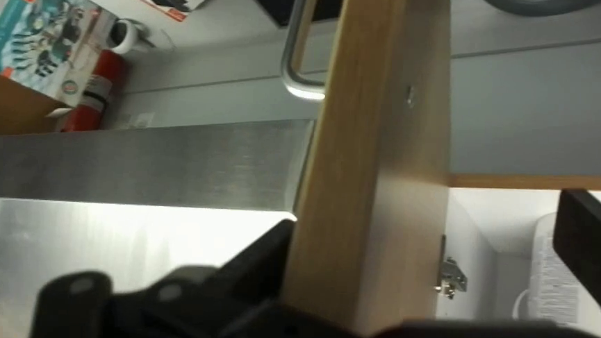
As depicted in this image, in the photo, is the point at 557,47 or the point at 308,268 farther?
the point at 557,47

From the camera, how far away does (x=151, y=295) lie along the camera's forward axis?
0.343 feet

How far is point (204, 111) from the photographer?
141.0cm

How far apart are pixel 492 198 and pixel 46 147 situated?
1.534ft

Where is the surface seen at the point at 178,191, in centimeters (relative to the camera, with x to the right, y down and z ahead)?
(-9.8, 1.8, 41.3)

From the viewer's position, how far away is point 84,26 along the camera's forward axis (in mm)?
1269

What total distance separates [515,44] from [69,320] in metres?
1.05

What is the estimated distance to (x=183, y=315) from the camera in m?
0.10

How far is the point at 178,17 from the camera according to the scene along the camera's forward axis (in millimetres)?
1187

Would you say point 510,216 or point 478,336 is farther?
point 510,216

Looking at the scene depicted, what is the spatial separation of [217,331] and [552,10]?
1.04 meters

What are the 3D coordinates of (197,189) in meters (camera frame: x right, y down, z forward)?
(-0.080, 0.016, 0.403)

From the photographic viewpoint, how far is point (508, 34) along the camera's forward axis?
101.1 centimetres

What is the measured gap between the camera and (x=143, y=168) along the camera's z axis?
0.44 m

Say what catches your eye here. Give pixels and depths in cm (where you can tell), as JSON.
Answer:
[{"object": "metal range hood", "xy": [99, 171], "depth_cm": 47.3}, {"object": "hinge", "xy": [451, 276]}, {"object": "open wooden cabinet door", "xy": [367, 171]}]

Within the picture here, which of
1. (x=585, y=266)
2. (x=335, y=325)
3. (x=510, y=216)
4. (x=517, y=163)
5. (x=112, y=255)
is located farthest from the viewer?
(x=517, y=163)

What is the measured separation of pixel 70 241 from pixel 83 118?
948mm

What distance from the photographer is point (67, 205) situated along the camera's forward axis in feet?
1.59
